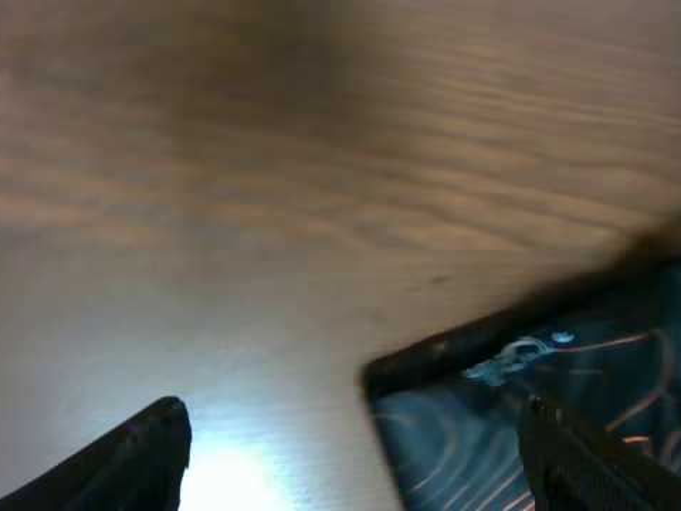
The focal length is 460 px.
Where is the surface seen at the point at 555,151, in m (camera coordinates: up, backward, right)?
(0.062, -0.268, 0.127)

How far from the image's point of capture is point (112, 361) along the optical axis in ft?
0.67

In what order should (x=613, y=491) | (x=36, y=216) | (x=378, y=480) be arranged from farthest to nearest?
1. (x=378, y=480)
2. (x=36, y=216)
3. (x=613, y=491)

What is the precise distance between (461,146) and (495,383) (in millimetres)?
127

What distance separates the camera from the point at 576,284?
275mm

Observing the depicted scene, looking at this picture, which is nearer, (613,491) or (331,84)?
(613,491)

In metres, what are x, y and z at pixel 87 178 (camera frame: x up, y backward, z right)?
(0.033, -0.200, -0.108)

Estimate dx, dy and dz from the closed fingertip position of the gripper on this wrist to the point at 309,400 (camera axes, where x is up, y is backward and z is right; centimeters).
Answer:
(-3.9, -13.5, -1.8)

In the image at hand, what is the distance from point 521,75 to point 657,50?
0.358 ft

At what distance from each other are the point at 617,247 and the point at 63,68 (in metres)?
0.31

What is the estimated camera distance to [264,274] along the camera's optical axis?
22.2 centimetres

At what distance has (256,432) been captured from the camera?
0.22m

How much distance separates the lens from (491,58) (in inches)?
9.99

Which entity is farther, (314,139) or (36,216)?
(314,139)

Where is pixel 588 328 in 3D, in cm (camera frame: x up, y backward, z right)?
(-3.9, -23.8, 13.1)

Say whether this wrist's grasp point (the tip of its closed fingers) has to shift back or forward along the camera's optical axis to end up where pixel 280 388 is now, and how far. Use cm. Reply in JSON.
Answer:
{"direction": "forward", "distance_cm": 13.1}

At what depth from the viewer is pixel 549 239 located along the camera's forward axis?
26.8 centimetres

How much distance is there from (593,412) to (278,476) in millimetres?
170

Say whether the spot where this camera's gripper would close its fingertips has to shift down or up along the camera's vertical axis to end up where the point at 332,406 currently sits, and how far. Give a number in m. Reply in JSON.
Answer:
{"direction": "down", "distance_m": 0.043}

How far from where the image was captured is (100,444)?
0.234 feet

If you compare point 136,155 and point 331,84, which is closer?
point 136,155

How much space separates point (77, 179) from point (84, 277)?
0.04 m

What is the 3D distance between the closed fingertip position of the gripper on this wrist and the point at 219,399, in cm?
14.1

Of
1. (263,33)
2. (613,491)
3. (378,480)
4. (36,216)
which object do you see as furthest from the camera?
(378,480)

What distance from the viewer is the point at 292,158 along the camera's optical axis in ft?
0.74

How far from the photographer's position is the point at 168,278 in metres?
0.21
